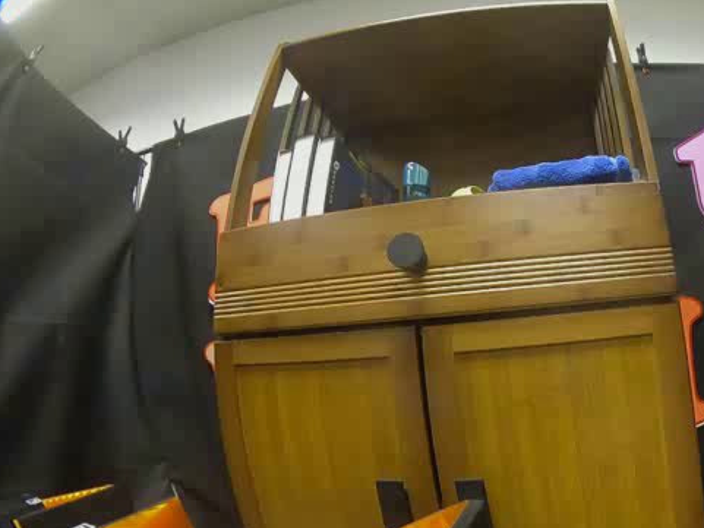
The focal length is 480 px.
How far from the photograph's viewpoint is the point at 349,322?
0.558 m

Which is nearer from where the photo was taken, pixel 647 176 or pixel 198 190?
pixel 647 176

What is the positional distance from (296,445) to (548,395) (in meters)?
0.316

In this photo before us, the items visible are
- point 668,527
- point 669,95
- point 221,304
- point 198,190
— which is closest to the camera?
point 668,527

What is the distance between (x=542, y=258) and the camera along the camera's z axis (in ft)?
1.614

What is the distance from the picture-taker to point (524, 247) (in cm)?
50.3

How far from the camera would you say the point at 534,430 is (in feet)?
1.479

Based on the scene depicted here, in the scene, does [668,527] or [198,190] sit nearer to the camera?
[668,527]

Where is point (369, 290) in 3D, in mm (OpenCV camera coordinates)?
(21, 35, 560)

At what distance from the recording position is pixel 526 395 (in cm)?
46.5

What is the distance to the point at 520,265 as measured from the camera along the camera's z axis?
0.500 metres

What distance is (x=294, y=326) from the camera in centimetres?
57.2

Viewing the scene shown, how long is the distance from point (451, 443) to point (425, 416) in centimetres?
4.8

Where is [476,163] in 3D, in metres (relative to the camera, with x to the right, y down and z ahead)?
(0.278, -0.270, 1.056)

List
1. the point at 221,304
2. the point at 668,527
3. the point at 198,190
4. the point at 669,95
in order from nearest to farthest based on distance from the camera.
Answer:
the point at 668,527
the point at 221,304
the point at 669,95
the point at 198,190

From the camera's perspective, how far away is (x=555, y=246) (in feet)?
1.604

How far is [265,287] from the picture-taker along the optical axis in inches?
23.45

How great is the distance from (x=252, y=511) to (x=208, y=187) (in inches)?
50.56

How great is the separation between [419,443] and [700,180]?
1110 mm

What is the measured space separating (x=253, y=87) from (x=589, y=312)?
5.824ft

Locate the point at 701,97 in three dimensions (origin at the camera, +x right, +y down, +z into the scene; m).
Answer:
(1.031, -0.661, 1.109)

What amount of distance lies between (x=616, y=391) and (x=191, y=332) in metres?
1.318

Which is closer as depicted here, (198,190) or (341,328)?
(341,328)
